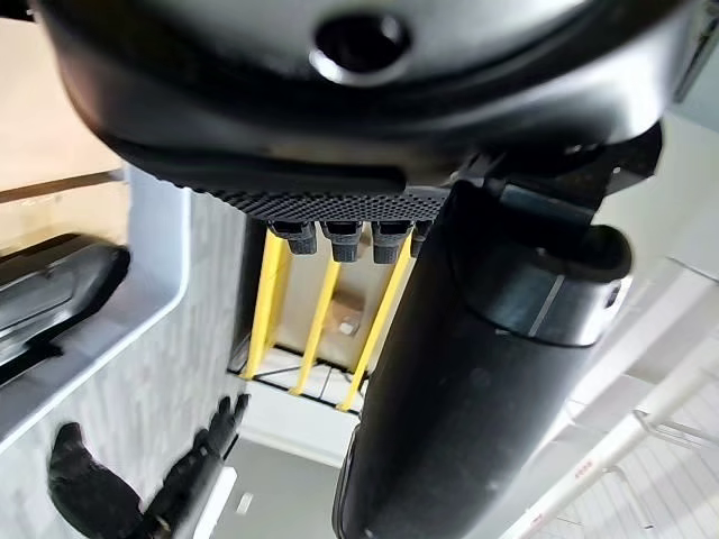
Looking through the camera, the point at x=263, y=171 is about 2.4 inches away.
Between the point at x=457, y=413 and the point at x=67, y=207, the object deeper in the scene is the point at x=67, y=207.
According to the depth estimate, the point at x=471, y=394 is 2.6 inches from the camera.
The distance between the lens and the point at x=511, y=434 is 2.7 inches.
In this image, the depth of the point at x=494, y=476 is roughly 2.9 inches.
